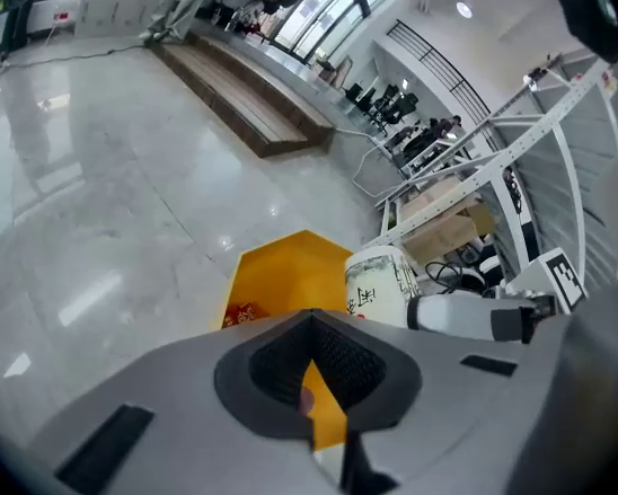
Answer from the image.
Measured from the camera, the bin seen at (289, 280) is 32.7 cm away.
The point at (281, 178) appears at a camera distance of 73.0 cm.
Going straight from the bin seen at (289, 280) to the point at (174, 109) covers 89.3 cm.
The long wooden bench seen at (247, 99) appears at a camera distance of 69.5 cm.
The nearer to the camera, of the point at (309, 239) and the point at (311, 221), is the point at (309, 239).
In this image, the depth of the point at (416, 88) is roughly 397.6 cm.
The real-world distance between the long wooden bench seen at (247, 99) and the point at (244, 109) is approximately 15.9 cm.
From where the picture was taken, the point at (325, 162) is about 111.0 cm away.
